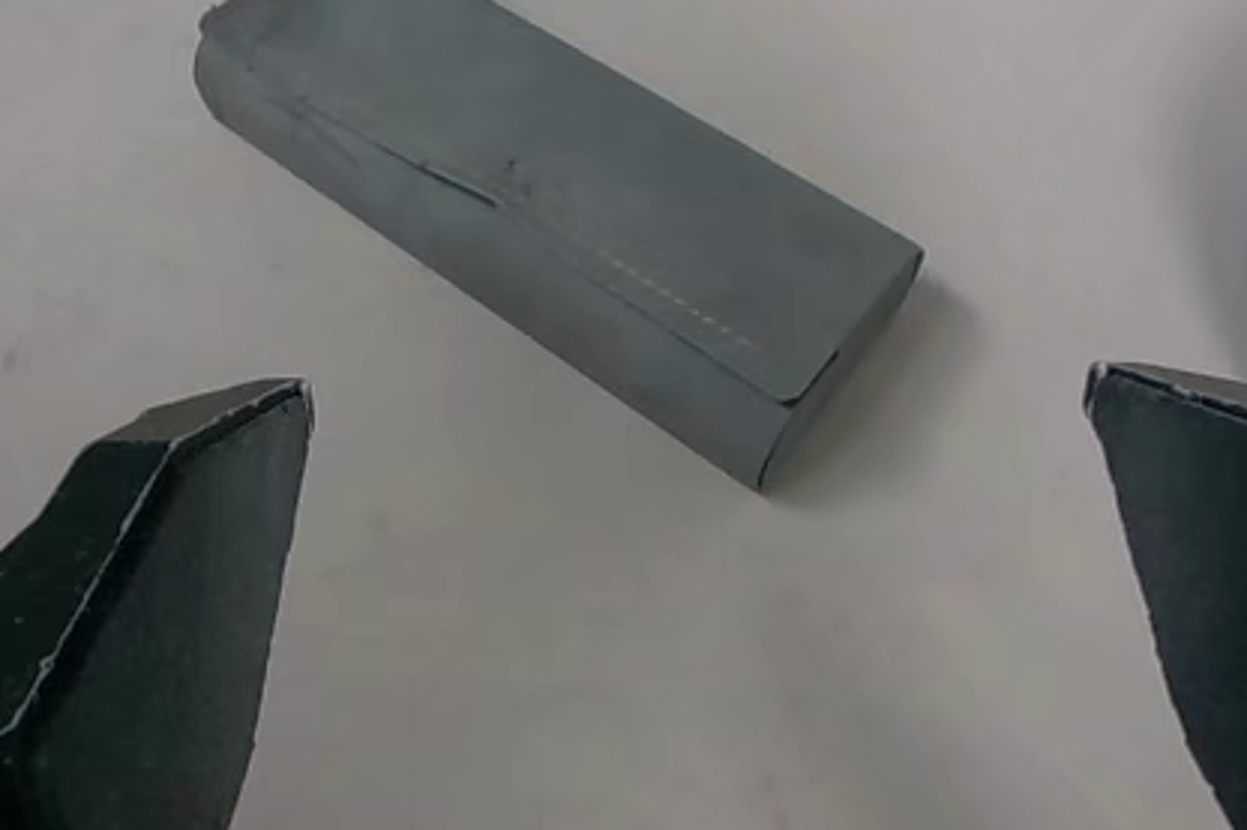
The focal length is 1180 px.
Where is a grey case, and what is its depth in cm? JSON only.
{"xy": [714, 289], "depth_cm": 22.1}
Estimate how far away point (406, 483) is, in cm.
22.6
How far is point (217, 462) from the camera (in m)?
0.083
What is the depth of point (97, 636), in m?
0.064
